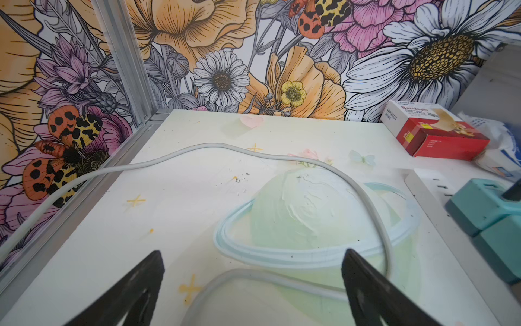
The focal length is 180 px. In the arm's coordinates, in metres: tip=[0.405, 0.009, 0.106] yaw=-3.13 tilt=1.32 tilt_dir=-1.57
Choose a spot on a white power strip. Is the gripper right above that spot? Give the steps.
White power strip: at (429, 186)
Going straight down, the gripper lands at: (250, 312)
Offset right in the image ≈ 0.244 m
Offset up in the image ≈ 0.127 m
Image right, in the arm's axes = (cos(yaw), sin(yaw)) = (cos(-3.13), sin(-3.13)) = (-1.000, -0.012)
Image up, in the arm's axes = (-sin(yaw), cos(yaw)) = (0.012, -1.000)
Move = offset right * image right + offset up * image up = 0.244 * (-1.000, -0.012) + 0.127 * (0.012, -1.000) = (-0.242, -0.130) m
Goal = tip + move = (0.405, 0.009) + (-0.242, -0.130) = (0.163, -0.121) m
Length of the move = sqrt((-0.242)^2 + (-0.130)^2) = 0.275 m
Lined up (within 0.02 m)? 0.275 >= 0.02, so no
